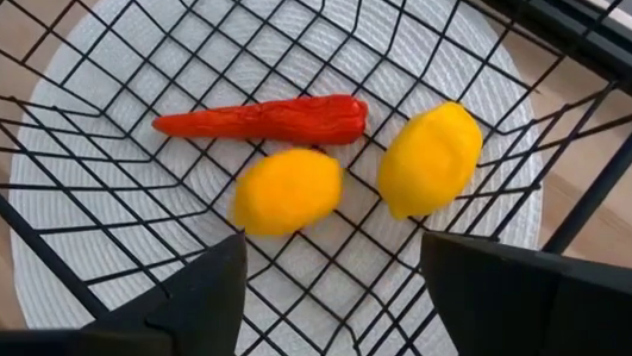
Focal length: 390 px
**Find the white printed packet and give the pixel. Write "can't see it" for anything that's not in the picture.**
can't see it

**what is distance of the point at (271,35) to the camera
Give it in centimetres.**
28.1 centimeters

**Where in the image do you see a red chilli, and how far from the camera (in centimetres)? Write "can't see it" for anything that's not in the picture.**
(270,119), 24.5 centimeters

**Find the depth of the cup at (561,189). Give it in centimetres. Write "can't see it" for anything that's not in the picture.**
can't see it

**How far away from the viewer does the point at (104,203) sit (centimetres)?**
27.1 centimeters

